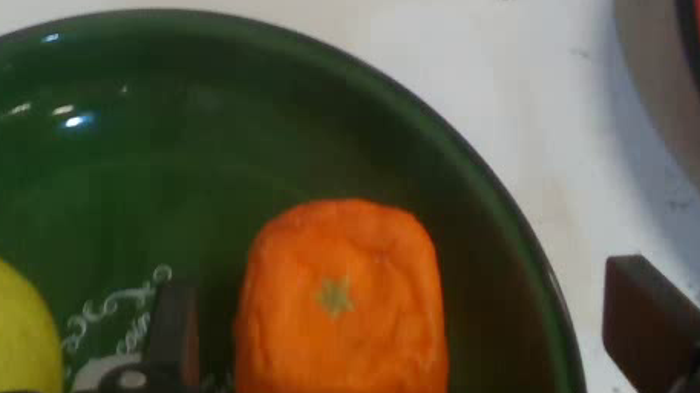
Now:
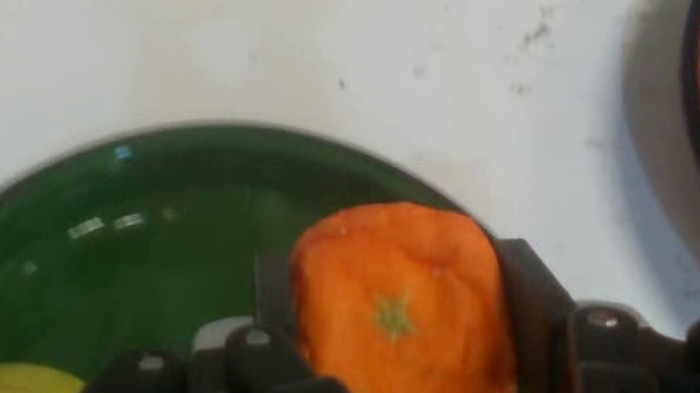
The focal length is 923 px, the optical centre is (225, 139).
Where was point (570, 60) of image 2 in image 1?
out of view
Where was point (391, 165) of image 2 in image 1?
[358, 56]
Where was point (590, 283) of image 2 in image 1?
[568, 193]
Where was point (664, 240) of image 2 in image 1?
[650, 152]
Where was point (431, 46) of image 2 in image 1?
out of view
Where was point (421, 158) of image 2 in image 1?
[394, 61]
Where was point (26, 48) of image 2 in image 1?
out of view
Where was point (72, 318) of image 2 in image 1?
[7, 208]
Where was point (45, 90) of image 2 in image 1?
out of view
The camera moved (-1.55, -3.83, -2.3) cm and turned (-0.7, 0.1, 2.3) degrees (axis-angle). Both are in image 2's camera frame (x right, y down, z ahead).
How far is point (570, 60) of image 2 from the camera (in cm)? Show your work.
Same point in image 1: out of view, so can't triangulate
Estimated depth ≈ 34.5 cm
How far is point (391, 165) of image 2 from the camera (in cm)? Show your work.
Same point in image 1: (358, 56)
Lens distortion: small
With the camera's turn undone = (358, 56) rotated by (0.7, -0.1, -2.3) degrees = (353, 39)
Disparity in y = 39 − 165 = -126 px
Pixels from centre = 39 − 139 = -100 px
Depth = (focal length × move down − pixels from centre × move ahead) / disparity = (923 × (-3.83) − (-100) × (-2.3)) / (-126) = (-3535.09 − 230) / (-126) = -3765.09 / (-126) = 29.9 cm
